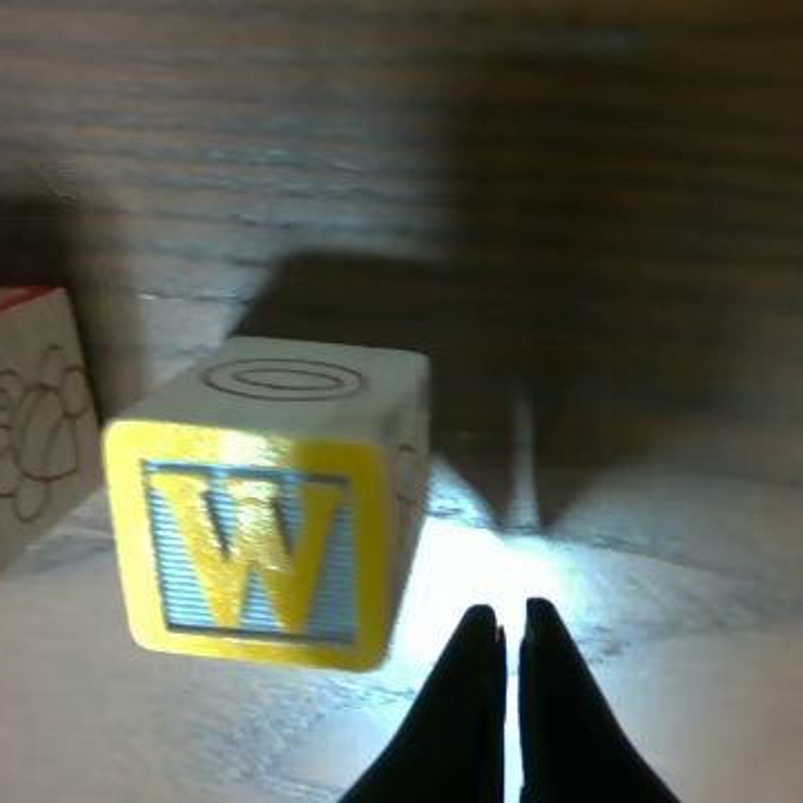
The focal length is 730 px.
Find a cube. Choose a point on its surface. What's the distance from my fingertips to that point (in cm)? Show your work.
Where the fingertips would meet: at (495, 663), depth ≈ 9.5 cm
Cube: at (268, 465), depth ≈ 7.6 cm
Forward = object depth − fingertip depth = 7.6 − 9.5 = -1.9 cm
Right of the fingertips ≈ -2.4 cm
Down from the fingertips ≈ -2.8 cm
Total distance = √(forward² + right² + down²) = √((-1.9)² + (-2.4)² + (-2.8)²) = 4.1 cm
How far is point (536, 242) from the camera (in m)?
0.095
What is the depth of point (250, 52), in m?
0.089
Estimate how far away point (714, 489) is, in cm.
10.6
